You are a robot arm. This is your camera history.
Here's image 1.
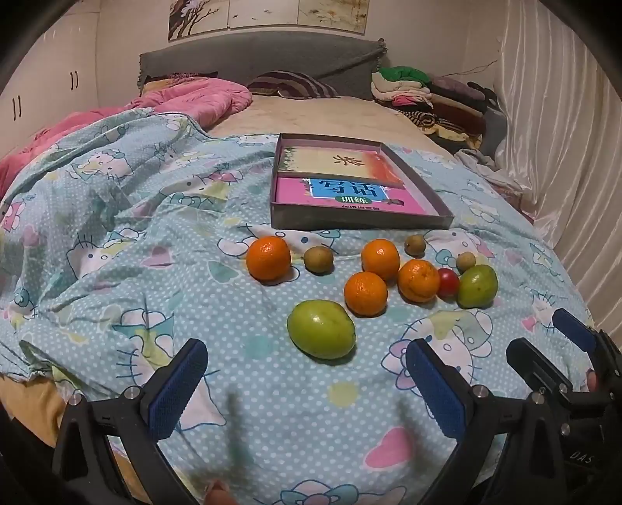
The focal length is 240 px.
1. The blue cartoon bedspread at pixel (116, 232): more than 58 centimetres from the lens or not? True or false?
False
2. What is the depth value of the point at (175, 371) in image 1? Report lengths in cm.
7.5 centimetres
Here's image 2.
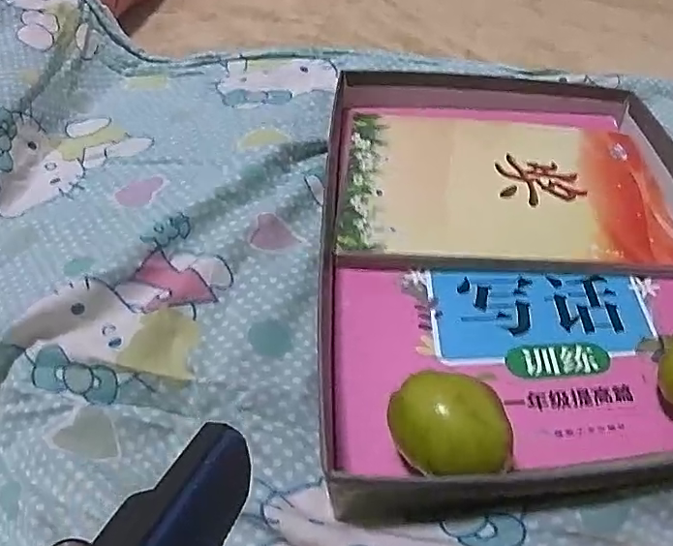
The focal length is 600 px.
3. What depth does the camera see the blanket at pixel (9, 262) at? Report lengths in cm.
30.7 centimetres
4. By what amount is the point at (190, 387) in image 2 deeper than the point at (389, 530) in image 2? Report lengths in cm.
4.6 centimetres
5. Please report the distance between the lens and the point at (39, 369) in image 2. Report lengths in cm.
25.1 centimetres
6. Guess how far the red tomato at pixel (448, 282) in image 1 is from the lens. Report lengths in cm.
20.9 centimetres
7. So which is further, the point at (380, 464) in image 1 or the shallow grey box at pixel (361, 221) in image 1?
The shallow grey box at pixel (361, 221) in image 1
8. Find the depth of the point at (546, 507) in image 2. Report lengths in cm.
20.6 centimetres
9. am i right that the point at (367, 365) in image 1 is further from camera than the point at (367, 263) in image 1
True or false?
False
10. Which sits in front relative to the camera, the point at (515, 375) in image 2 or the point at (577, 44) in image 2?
The point at (515, 375) in image 2
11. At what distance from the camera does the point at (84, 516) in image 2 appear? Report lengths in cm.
19.8 centimetres
